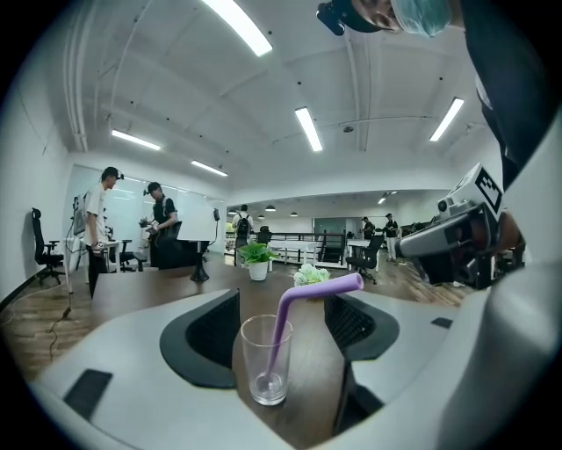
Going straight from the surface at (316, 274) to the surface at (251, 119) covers 359 centimeters.
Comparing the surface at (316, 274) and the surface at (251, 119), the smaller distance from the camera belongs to the surface at (316, 274).
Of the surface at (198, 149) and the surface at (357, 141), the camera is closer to the surface at (357, 141).
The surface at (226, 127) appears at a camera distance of 285 centimeters.
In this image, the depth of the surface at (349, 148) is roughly 332 centimeters.
